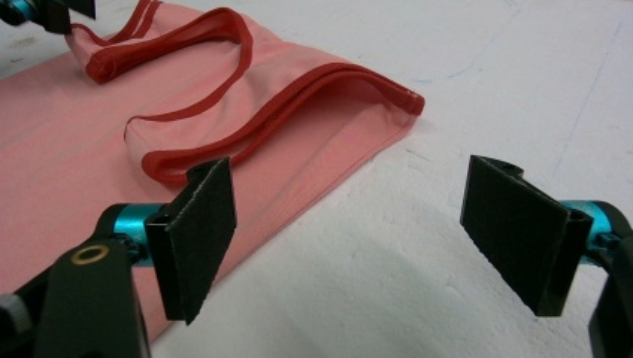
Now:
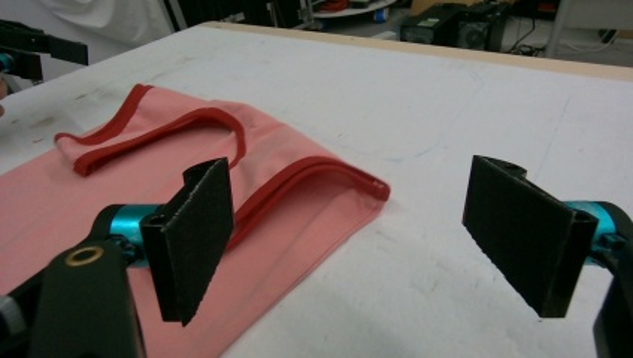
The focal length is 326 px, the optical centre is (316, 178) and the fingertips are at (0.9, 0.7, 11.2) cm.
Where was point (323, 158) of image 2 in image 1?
[349, 64]
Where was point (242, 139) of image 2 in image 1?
[250, 48]
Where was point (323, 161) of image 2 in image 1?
[349, 66]
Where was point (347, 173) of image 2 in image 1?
[375, 81]
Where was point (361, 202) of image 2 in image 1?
[388, 118]
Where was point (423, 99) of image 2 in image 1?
[452, 23]
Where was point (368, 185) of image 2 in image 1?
[399, 95]
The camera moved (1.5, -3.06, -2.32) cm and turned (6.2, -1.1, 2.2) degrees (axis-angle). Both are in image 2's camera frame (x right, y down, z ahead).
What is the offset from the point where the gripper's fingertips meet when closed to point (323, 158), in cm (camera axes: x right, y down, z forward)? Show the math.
In image 1: (349, 64)
Lens distortion: small
With the camera's turn undone = (349, 64) rotated by (-6.2, 1.1, -2.2) degrees = (351, 101)
Parallax in y = 101 - 158 = -57 px
Pixels from centre = 101 - 178 = -77 px
Depth = (focal length * move down - pixels from centre * move ahead) / parallax = (326 * (-3.06) - (-77) * (-2.32)) / (-57) = (-997.56 - 178.64) / (-57) = -1176.2 / (-57) = 20.6 cm
Right of the camera = (x - centre x) * depth / focal length = (323 - 316) * 20.6 / 326 = 0.4 cm
Down from the camera = (y - centre y) * depth / focal length = (158 - 178) * 20.6 / 326 = -1.3 cm
From the fingertips = (right, down, depth) - fingertips = (0.4, -1.3, 20.6) - (0.9, 0.7, 11.2) = (-0.5, -2.0, 9.4) cm
Between the fingers? no
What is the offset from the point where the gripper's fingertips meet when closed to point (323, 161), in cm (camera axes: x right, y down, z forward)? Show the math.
In image 1: (349, 66)
Lens distortion: small
With the camera's turn undone = (349, 66) rotated by (-6.2, 1.1, -2.2) degrees = (351, 103)
Parallax in y = 103 - 161 = -58 px
Pixels from centre = 103 - 178 = -75 px
Depth = (focal length * move down - pixels from centre * move ahead) / parallax = (326 * (-3.06) - (-75) * (-2.32)) / (-58) = (-997.56 - 174) / (-58) = -1171.56 / (-58) = 20.2 cm
Right of the camera = (x - centre x) * depth / focal length = (323 - 316) * 20.2 / 326 = 0.4 cm
Down from the camera = (y - centre y) * depth / focal length = (161 - 178) * 20.2 / 326 = -1.1 cm
From the fingertips = (right, down, depth) - fingertips = (0.4, -1.1, 20.2) - (0.9, 0.7, 11.2) = (-0.5, -1.8, 9.0) cm
Between the fingers? no
